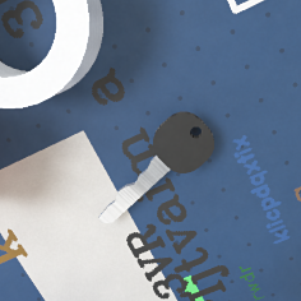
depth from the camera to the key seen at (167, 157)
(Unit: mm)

135 mm

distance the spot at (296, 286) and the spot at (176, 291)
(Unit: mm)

46 mm

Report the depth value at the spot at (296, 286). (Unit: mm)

148 mm

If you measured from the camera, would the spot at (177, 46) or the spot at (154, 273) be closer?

the spot at (177, 46)

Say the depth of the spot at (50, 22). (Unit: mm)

129 mm

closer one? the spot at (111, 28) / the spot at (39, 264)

the spot at (111, 28)

